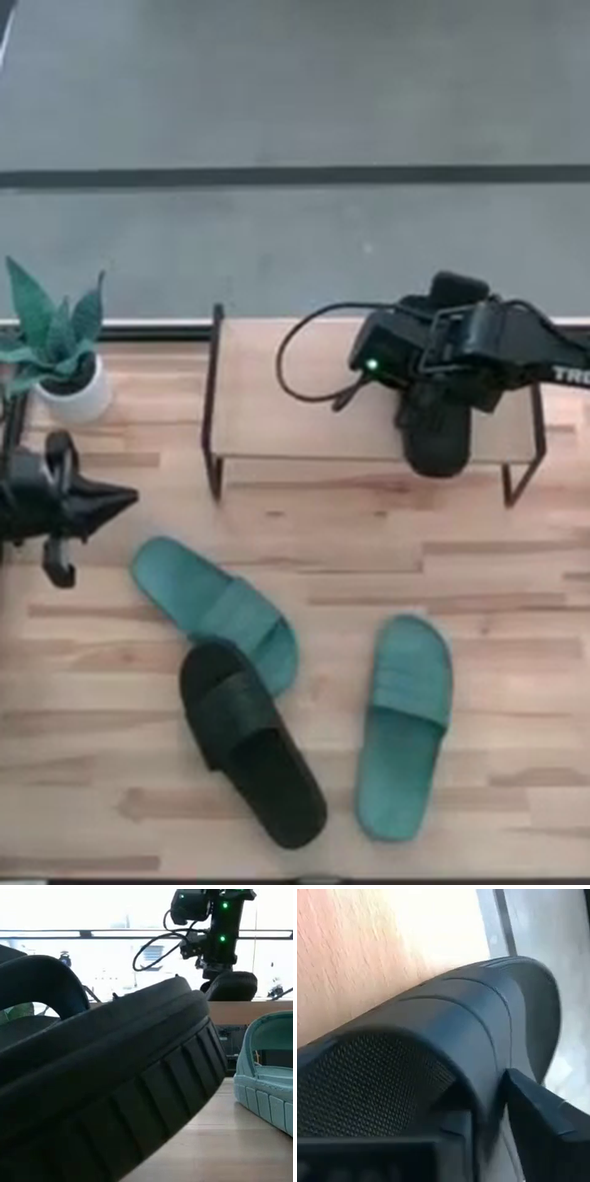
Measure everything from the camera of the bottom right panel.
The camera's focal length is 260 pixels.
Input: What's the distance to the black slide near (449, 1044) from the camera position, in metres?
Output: About 0.089m.
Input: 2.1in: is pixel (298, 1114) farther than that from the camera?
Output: yes
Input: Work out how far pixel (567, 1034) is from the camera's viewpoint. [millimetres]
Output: Maybe 2250mm.
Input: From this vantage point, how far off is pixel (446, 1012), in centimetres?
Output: 10.2cm, roughly.
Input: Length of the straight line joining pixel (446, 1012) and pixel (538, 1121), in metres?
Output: The distance is about 0.052m.
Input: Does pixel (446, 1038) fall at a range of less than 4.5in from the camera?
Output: yes
